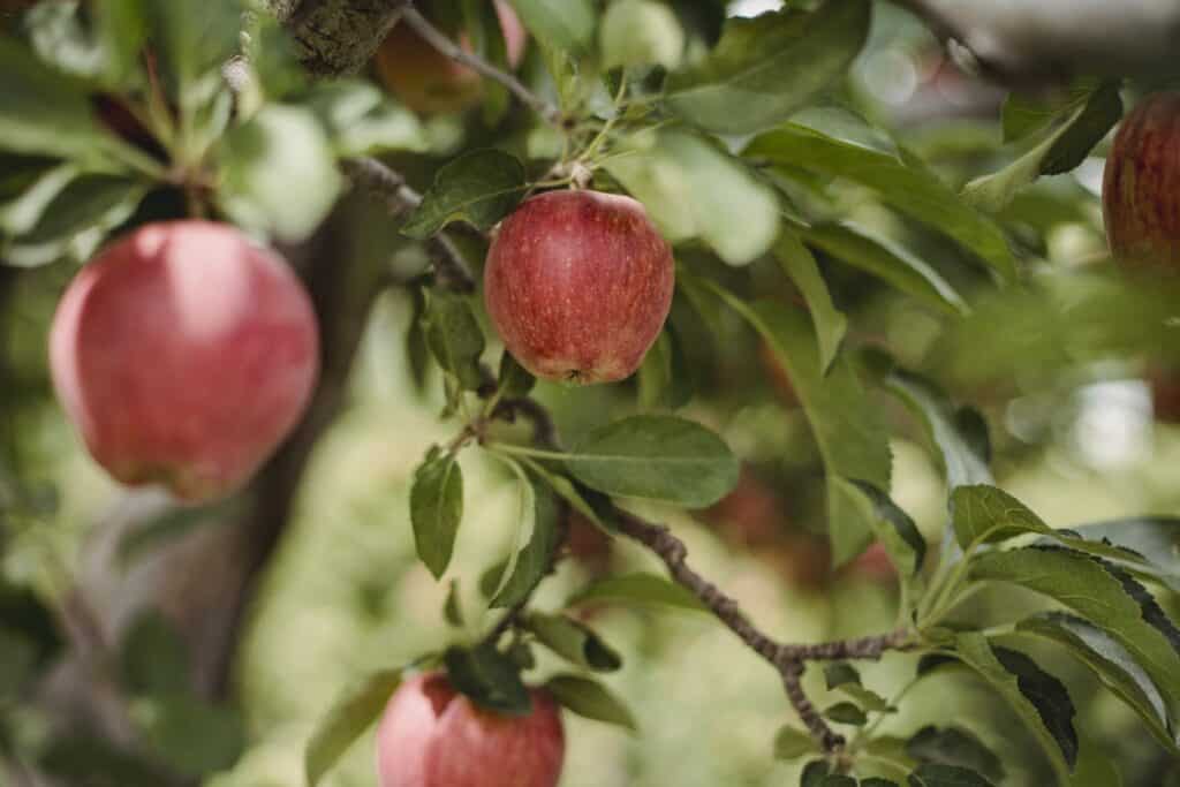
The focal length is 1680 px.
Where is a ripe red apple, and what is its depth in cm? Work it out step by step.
Pixel: (184, 357)
Edge pixels: (165, 485), (203, 224)
Apparent size = sqrt((203 - 165)^2 + (485 - 224)^2) = 264 px
Physical size: about 7.8 cm
Depth = focal length * physical size / apparent size = 1680 * 7.8 / 264 = 49.6 cm
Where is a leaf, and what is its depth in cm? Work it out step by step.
Pixel: (824, 413)
Edge pixels: (685, 272), (871, 536)
Apparent size = sqrt((871 - 685)^2 + (536 - 272)^2) = 323 px
Physical size: about 10.0 cm
Depth = focal length * physical size / apparent size = 1680 * 10.0 / 323 = 52.0 cm
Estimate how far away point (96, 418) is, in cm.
49.6
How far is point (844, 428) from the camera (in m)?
0.517
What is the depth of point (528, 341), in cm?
43.7
